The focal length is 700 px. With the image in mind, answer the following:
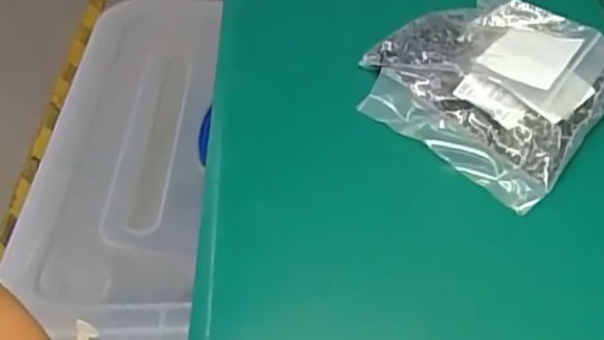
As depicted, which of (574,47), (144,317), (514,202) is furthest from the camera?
(144,317)

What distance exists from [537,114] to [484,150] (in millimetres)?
40

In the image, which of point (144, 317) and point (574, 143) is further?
point (144, 317)

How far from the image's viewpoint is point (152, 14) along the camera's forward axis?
1086mm

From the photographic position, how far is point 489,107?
0.420 m

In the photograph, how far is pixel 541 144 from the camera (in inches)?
16.01

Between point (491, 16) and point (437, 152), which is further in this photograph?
point (491, 16)

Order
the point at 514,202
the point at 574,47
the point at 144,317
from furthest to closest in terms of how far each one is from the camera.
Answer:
the point at 144,317
the point at 574,47
the point at 514,202

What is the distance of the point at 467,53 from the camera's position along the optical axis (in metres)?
0.438

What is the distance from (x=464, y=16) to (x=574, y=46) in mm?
78

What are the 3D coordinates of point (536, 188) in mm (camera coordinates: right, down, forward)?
(136, 11, 390)

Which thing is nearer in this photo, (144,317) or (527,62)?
(527,62)

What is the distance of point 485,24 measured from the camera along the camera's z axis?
17.90 inches

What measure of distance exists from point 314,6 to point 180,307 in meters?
0.712

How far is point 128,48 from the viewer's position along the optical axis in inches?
43.00

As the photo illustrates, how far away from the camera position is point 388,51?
455mm

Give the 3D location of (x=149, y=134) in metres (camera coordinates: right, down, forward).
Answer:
(-0.207, -0.050, 0.995)

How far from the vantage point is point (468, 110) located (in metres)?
0.420

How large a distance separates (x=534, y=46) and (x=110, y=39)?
836mm

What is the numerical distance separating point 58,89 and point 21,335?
1422 mm

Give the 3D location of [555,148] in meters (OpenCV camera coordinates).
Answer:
(0.152, -0.013, 0.403)

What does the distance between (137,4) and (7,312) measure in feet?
2.870

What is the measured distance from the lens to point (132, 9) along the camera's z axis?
1.133m
